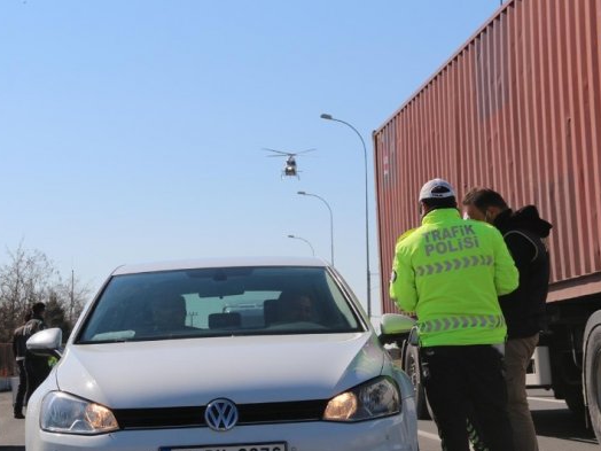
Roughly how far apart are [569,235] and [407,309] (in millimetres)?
4545

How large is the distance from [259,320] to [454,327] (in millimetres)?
985

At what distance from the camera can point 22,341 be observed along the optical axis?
2012 cm

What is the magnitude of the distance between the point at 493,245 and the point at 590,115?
400 centimetres

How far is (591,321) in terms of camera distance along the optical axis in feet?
35.8

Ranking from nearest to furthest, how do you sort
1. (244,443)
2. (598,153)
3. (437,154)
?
(244,443) < (598,153) < (437,154)

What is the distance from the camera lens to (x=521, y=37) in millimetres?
12707

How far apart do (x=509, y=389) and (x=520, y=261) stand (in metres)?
0.76

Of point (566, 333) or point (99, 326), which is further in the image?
point (566, 333)

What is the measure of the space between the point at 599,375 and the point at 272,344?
16.5 feet

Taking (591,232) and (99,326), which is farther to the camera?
(591,232)

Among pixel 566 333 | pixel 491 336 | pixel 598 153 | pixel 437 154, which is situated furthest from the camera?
pixel 437 154

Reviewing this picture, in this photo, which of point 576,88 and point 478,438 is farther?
point 576,88

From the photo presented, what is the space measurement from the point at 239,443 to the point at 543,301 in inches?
127

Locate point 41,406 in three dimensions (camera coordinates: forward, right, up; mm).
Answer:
(6130, -1142, -800)

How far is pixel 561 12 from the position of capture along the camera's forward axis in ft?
37.8

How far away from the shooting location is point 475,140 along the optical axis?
14418 millimetres

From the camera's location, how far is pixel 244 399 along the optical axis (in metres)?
5.80

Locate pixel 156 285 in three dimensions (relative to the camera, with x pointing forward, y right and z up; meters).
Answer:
(7.38, -0.76, -0.32)

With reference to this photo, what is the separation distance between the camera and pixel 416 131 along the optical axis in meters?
17.4

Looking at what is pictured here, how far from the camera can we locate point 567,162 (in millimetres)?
11568

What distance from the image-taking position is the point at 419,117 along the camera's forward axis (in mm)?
17253

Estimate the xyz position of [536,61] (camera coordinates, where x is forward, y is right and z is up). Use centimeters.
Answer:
(1225, 208, 145)
